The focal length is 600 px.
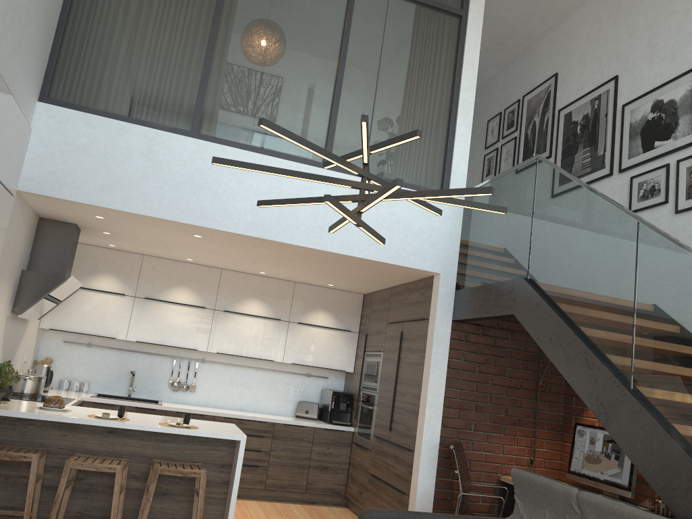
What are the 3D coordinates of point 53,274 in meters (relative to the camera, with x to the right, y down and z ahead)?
(-2.50, 0.13, 5.11)

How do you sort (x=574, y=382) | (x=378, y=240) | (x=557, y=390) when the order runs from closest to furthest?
(x=378, y=240) < (x=574, y=382) < (x=557, y=390)

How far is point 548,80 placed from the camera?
6.72m

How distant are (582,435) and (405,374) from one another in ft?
5.25

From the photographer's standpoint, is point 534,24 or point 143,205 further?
point 534,24

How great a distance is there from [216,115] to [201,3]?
988 millimetres

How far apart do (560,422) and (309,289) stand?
309 cm

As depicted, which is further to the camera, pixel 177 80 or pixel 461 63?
pixel 461 63

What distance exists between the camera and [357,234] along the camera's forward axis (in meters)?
5.13

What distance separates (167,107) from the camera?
4.85m

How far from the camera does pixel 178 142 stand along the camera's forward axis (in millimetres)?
4787

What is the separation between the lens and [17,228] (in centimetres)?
466

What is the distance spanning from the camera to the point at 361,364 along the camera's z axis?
6.90 m

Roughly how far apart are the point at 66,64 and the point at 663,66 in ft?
16.0

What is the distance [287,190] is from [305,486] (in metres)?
3.38

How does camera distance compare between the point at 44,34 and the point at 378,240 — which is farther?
the point at 44,34

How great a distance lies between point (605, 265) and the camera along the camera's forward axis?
11.8 ft

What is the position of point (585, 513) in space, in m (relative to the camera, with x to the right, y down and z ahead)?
(1.25, 1.32, 3.13)

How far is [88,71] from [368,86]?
7.68 ft

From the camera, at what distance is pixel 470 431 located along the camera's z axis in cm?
519

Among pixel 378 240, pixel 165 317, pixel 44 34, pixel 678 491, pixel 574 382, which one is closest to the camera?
pixel 378 240

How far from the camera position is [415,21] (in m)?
5.66

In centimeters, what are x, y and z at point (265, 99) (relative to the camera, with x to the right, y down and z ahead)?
(-69, -136, 510)
